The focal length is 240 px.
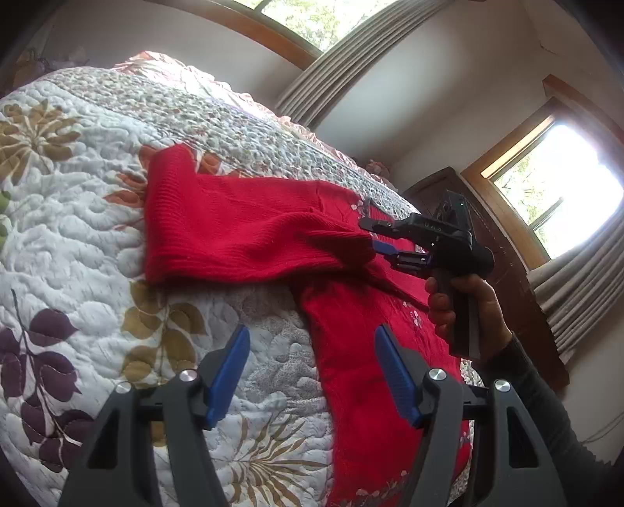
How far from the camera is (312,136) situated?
3.678ft

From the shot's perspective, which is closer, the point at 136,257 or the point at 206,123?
the point at 136,257

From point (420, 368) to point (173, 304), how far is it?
0.13 meters

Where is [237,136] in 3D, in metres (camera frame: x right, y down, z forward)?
(-0.096, -0.167, 0.266)

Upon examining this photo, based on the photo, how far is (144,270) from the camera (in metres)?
0.12

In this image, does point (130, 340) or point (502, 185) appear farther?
point (502, 185)

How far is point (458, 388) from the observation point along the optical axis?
64mm

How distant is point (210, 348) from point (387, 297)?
9.39 inches

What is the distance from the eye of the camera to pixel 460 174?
1458mm

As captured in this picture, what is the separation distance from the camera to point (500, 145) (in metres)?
1.21

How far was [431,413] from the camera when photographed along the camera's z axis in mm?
60

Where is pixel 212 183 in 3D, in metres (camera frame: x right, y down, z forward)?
(-0.094, -0.078, 0.203)

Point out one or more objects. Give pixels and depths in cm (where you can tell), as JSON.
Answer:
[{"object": "red knitted sweater", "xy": [351, 351], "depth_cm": 21.5}, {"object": "floral quilt", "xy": [78, 234]}]

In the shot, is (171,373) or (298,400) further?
(298,400)

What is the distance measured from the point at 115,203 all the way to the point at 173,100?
0.21m

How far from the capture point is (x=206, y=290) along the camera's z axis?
145 mm

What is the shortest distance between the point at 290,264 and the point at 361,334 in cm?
10.5

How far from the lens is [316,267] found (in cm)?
22.6
